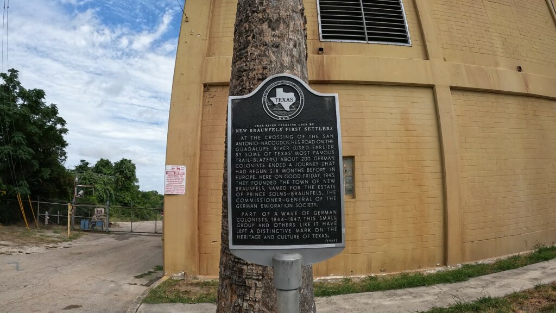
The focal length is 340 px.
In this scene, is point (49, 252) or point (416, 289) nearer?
point (416, 289)

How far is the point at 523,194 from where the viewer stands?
803 cm

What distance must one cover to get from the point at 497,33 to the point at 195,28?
744 centimetres

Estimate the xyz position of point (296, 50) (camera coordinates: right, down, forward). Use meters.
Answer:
(0.19, -1.07, 3.44)

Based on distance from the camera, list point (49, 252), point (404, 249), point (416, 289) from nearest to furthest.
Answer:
point (416, 289) < point (404, 249) < point (49, 252)

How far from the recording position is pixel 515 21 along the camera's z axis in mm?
8961

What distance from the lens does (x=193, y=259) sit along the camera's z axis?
6957 millimetres

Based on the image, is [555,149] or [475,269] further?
[555,149]

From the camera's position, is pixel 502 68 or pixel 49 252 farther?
pixel 49 252

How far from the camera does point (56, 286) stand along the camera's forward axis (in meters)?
6.79

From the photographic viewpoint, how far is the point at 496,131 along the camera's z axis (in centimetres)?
790

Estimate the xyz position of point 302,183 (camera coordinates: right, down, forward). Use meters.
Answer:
(0.19, 0.21, 2.61)

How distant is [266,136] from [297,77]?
55cm

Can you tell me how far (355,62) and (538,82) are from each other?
5.03 meters

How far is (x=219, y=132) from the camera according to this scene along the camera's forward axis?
7270mm

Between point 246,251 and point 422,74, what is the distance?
21.5 ft

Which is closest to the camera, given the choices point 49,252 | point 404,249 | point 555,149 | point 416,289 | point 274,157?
point 274,157

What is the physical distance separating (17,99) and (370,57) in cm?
1927

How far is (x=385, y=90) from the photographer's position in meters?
7.50

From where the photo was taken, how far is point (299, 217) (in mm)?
2570

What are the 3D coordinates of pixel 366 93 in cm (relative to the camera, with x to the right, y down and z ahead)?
(193, -137, 743)

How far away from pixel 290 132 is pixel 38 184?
2106cm

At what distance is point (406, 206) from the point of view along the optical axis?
7164mm
